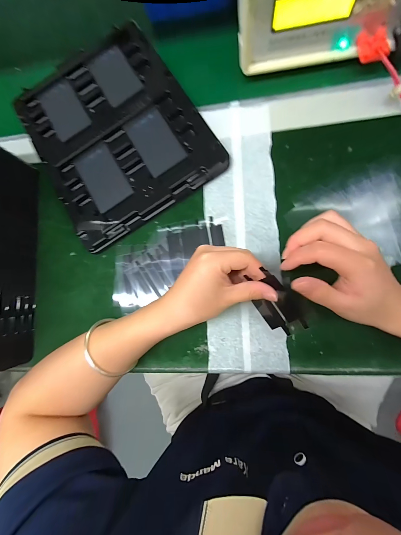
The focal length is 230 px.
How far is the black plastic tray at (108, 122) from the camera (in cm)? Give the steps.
Edge pixels: (67, 61), (166, 209)
Actual size ≈ 24.6 cm
Size in pixels = sqrt((166 - 67)^2 + (209 - 61)^2) = 178 px
Depth = focal length * actual size / size in pixels = 230 * 24.6 / 178 = 31.8 cm
